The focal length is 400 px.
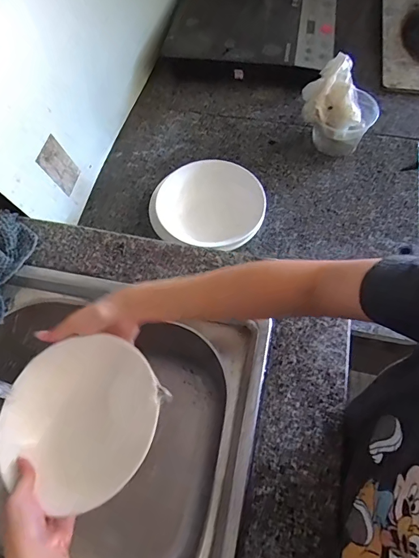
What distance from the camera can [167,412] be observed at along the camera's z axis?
2.023 ft

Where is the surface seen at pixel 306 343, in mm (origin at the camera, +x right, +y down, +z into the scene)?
(120, 80, 502)

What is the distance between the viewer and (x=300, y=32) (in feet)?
2.799

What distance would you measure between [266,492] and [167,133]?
2.234ft

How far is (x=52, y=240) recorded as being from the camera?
0.585 metres

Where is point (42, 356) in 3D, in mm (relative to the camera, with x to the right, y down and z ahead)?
(-189, 88, 457)

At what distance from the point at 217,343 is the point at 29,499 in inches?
10.23

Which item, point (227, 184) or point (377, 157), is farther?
point (377, 157)

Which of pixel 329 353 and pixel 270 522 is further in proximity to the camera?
pixel 329 353

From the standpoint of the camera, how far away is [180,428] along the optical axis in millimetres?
613

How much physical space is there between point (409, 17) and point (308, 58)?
0.390 meters

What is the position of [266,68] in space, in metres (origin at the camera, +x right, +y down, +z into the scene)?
(0.119, -0.436, 0.836)

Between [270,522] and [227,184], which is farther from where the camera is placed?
[227,184]

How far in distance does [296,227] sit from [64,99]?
1.573 ft

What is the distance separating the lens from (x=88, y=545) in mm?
534

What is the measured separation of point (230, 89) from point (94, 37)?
30.2cm

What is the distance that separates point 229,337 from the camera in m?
0.516

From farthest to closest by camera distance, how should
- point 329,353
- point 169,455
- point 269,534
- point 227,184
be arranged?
point 227,184 > point 169,455 > point 329,353 > point 269,534

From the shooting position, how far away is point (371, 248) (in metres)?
0.692

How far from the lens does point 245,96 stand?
0.865m

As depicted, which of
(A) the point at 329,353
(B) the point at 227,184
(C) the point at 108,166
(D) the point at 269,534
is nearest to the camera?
(D) the point at 269,534

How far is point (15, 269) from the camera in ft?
1.840

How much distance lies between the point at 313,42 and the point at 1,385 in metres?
0.875
